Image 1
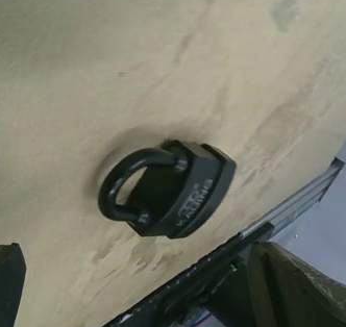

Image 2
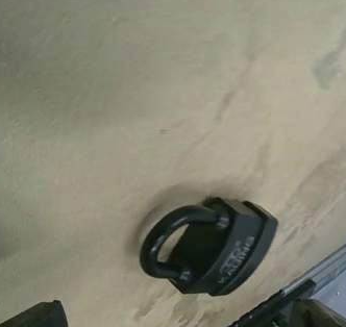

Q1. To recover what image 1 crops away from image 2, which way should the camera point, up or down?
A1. up

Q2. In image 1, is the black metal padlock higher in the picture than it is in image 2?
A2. yes

